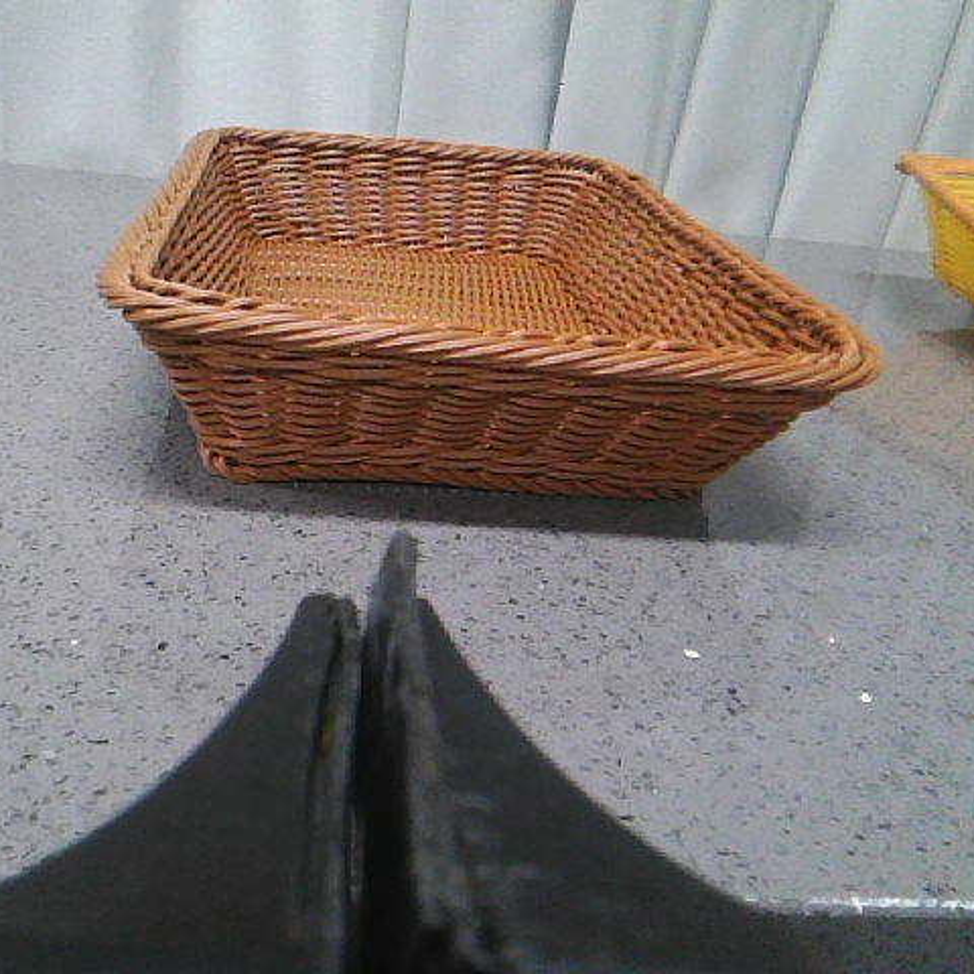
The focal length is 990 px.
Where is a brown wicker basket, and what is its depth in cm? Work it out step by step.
Pixel: (475, 388)
Edge pixels: (104, 299), (860, 330)
Size in the image = √((860 − 104)² + (330 − 299)²) = 757 px
Physical size ≈ 23.7 cm
Distance from the camera = focal length × physical size / size in the image = 990 × 23.7 / 757 = 31.0 cm
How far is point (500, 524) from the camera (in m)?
0.319
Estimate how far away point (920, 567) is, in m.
0.323
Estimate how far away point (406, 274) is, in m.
0.531
